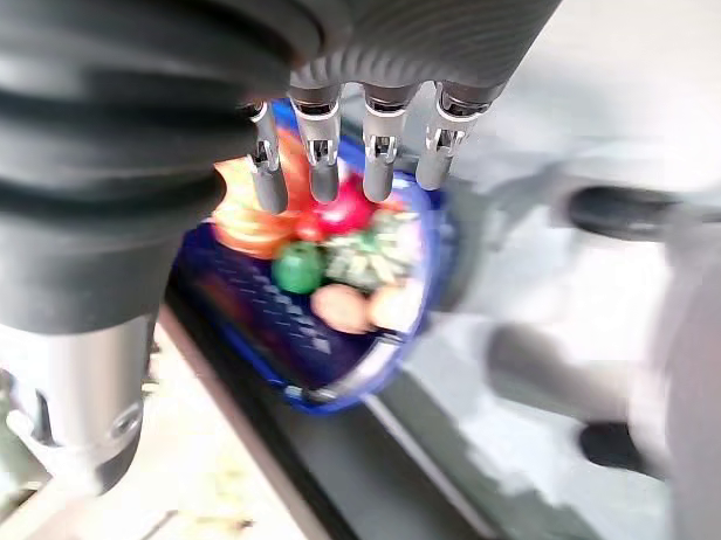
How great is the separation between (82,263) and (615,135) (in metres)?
0.682

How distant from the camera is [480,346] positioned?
0.683m

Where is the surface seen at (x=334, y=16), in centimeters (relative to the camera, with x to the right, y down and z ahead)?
(-0.4, -4.0, 6.2)

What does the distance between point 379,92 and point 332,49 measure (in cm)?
5.6

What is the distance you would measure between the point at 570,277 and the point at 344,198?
38.0 centimetres

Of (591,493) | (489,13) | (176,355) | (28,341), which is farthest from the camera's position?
(591,493)

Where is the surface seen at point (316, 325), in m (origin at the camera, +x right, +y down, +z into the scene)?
(-0.068, 0.084, 0.555)

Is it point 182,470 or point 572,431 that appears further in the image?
point 572,431

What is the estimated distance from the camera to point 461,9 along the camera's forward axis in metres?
0.072

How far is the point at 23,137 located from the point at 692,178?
2.296ft

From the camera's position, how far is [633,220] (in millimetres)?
530

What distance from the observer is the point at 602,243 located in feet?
1.921

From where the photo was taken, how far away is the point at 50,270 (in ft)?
0.149

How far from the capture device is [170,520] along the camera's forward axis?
45.4 centimetres

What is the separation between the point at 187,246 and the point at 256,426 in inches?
12.76

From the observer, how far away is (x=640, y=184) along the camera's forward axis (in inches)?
21.99

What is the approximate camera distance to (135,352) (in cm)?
6.0

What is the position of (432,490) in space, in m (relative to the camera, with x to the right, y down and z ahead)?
(0.140, 0.437, 0.734)

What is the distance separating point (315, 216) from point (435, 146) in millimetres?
394

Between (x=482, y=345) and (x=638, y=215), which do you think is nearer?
(x=638, y=215)

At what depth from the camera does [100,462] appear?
0.065 meters

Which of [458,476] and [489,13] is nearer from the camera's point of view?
[489,13]

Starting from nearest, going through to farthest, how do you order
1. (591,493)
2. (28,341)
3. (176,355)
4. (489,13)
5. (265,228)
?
1. (28,341)
2. (489,13)
3. (176,355)
4. (265,228)
5. (591,493)
